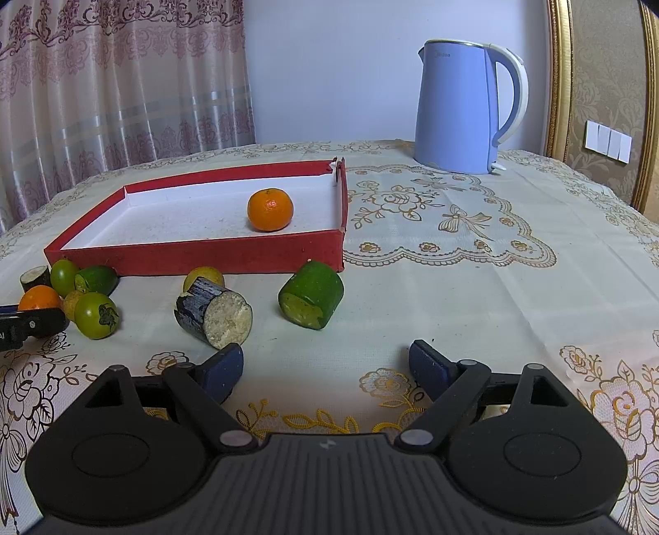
Tell me if the green cut cylinder would slide into a 2 centimeters opening without touching the sides.

no

